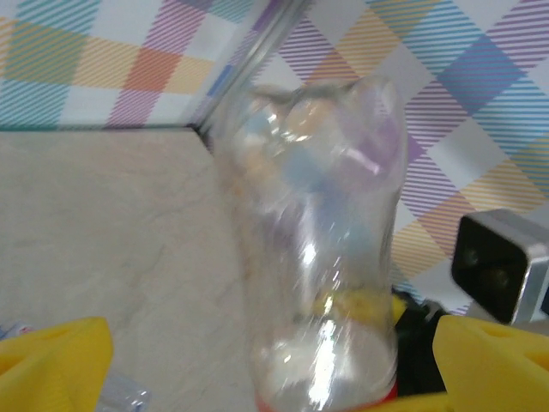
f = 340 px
[INFO] pixel column 123, row 324 range from camera: 428 mm
[INFO] pixel column 123, row 324 to pixel column 130, row 205 dist: 197 mm
[INFO] pixel column 130, row 205 camera distance: 546 mm
[INFO] pixel column 513, row 33 distance to camera: 499 mm
[INFO] pixel column 525, row 202 z-depth: 533 mm
[INFO] pixel column 17, row 87 depth estimate: 461 mm
